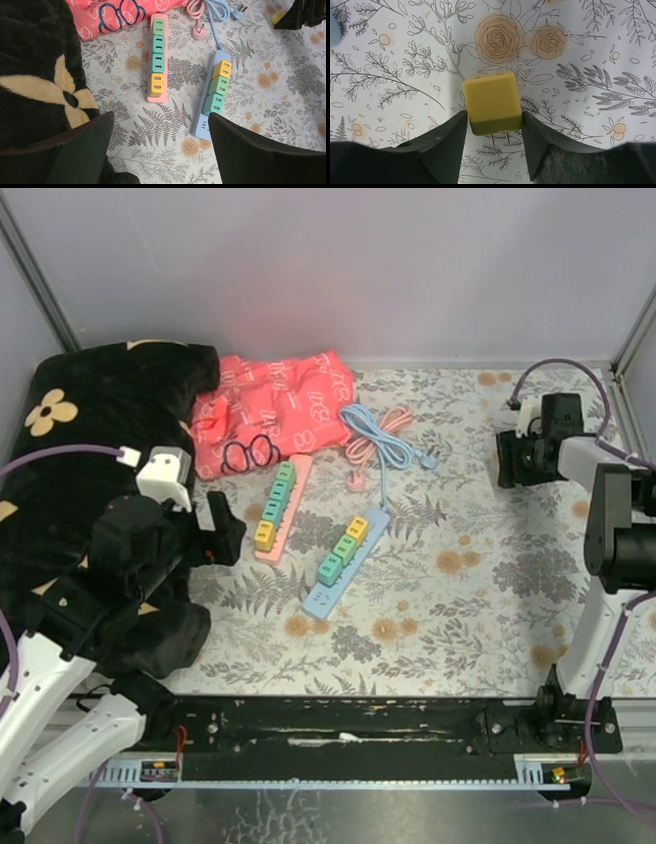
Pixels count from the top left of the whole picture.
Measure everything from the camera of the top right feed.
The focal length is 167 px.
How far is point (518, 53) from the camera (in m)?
0.138
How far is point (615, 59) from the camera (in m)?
0.136
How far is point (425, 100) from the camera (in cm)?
15.2
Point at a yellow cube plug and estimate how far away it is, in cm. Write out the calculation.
Position in the image: (491, 103)
Edge pixels: (488, 75), (498, 132)
Span in the image = sqrt((498 - 488)**2 + (132 - 75)**2) = 58 px
True span ~ 4.7 cm
Depth = focal length * true span / span in the image = 167 * 4.7 / 58 = 13.5 cm
